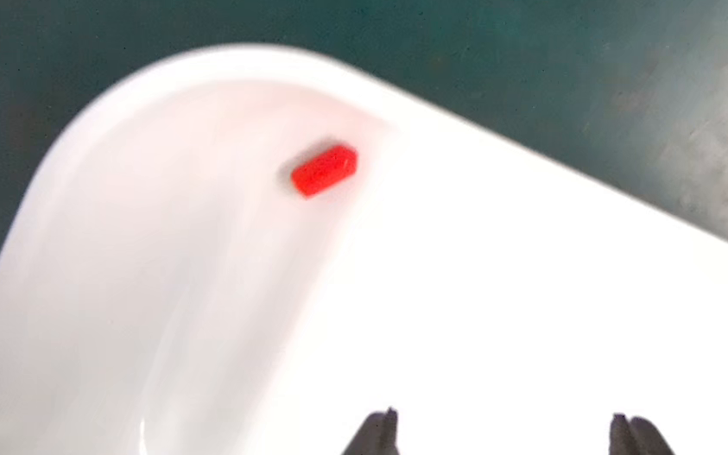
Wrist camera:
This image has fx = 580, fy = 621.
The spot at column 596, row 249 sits 176 mm from the camera.
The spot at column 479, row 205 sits 180 mm from the camera.
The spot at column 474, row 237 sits 182 mm from the camera.
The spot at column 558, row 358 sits 186 mm from the camera.
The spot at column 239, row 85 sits 129 mm from the camera.
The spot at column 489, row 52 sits 171 mm from the camera.
